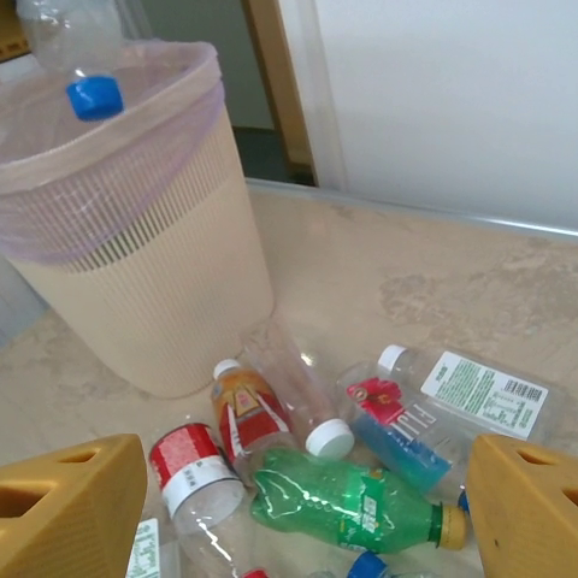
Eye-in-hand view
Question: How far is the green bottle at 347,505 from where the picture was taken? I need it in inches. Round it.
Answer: 14

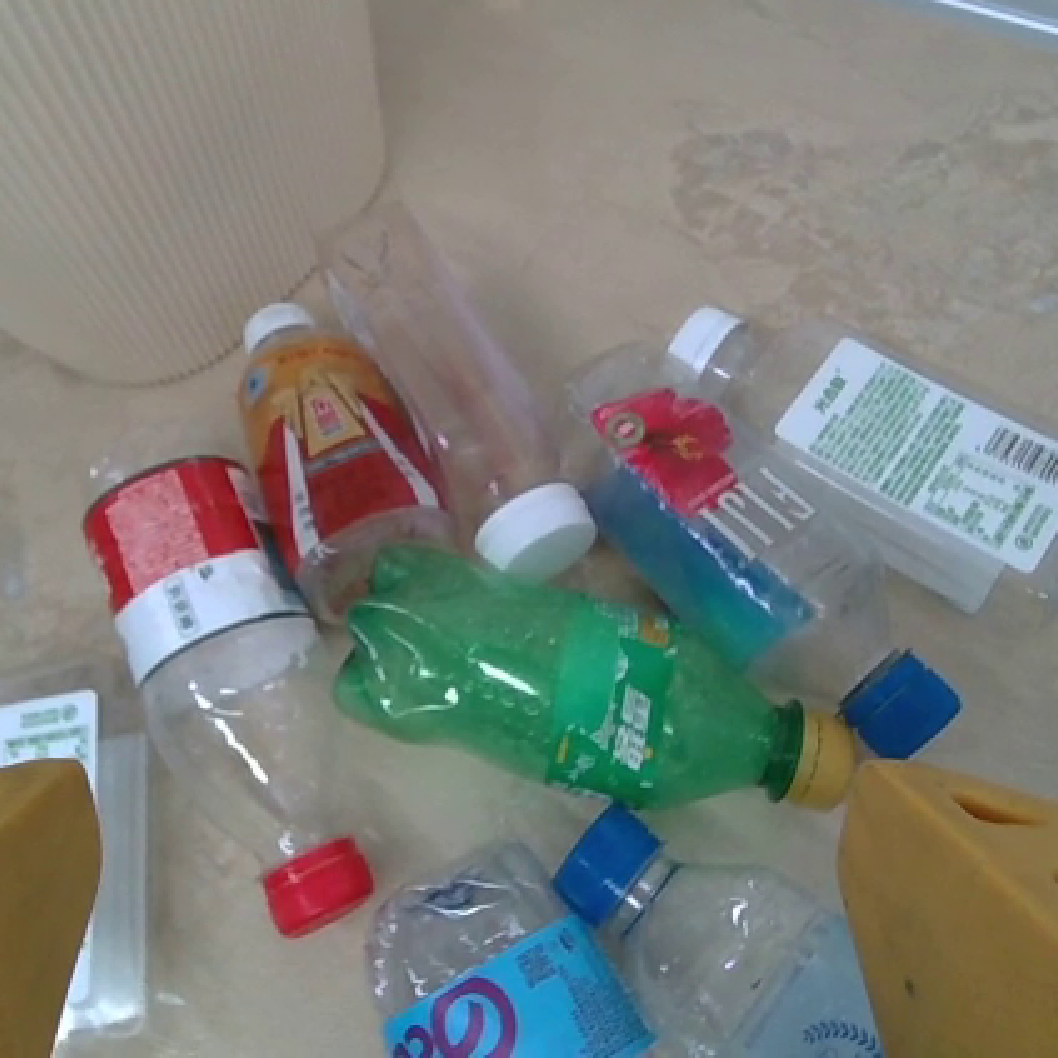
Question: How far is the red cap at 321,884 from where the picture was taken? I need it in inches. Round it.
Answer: 11

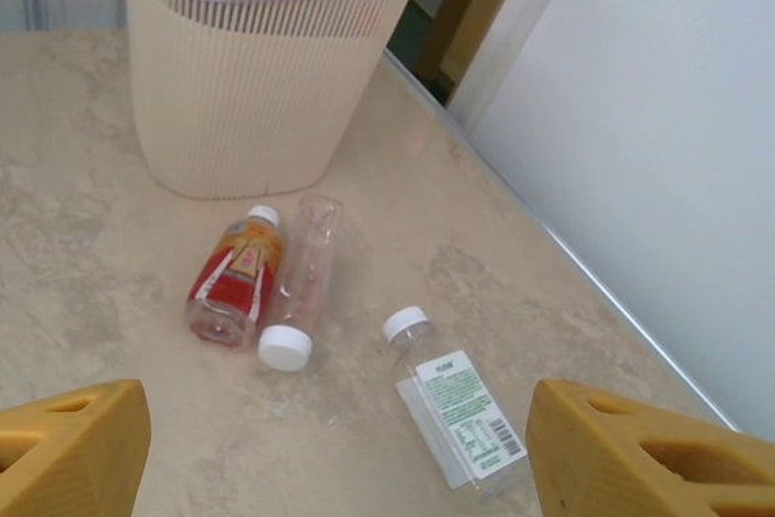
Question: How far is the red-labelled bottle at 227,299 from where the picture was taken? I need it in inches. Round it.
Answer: 16

